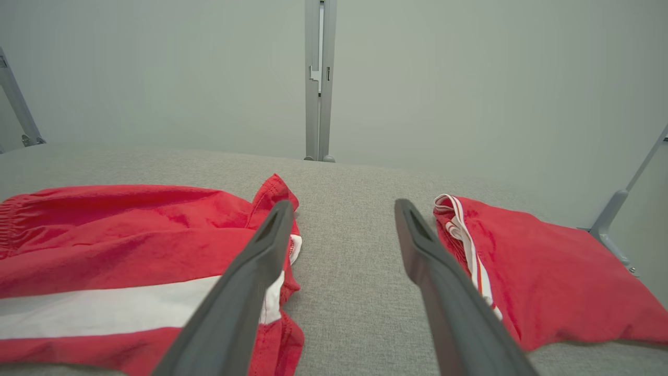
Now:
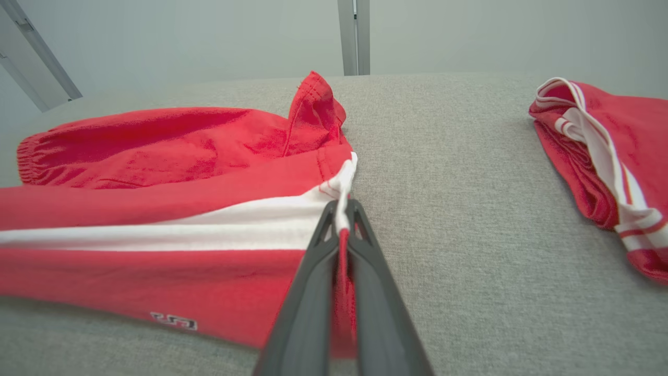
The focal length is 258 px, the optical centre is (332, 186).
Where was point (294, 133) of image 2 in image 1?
[253, 218]
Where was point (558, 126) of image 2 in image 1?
[447, 228]
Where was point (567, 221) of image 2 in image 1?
hidden
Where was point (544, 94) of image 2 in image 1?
[439, 203]
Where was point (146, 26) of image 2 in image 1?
[128, 86]
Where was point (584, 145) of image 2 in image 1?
[462, 243]
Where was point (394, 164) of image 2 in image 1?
[330, 248]
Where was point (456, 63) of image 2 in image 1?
[398, 154]
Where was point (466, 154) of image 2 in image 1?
[384, 243]
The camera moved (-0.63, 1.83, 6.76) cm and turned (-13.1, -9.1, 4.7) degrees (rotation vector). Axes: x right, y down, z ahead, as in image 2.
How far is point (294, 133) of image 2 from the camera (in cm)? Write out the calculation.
Same point in image 1: (253, 218)
Lens distortion: small
Without the rotation = (253, 218) rotated by (13.1, 9.1, -4.7) degrees = (297, 163)
Disparity in y = 163 - 133 = 30 px
Pixels from centre = 163 - 186 = -23 px
Depth = (focal length * move down - pixels from centre * move ahead) / disparity = (258 * 1.83 - (-23) * 6.76) / 30 = (472.14 - (-155.48)) / 30 = 627.62 / 30 = 20.9 cm
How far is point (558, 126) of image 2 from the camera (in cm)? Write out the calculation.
Same point in image 1: (447, 228)
Lens distortion: too large to triangulate
Estimated depth: about 19.9 cm
